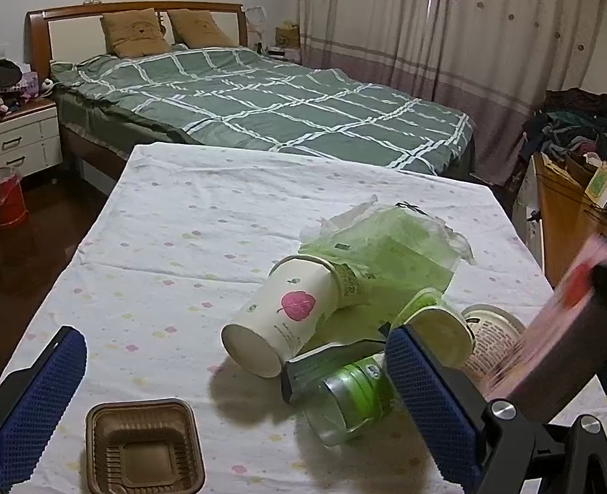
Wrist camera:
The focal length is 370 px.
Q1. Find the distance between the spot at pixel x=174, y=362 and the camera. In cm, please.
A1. ~27.3 cm

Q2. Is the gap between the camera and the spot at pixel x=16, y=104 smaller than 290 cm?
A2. yes

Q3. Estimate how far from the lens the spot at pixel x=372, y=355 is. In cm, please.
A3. ~27.2 cm

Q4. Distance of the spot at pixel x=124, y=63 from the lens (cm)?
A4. ~175.8 cm

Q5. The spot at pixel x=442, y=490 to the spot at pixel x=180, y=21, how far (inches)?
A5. ~113.0 in

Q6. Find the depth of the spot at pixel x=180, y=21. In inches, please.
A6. ~87.6 in

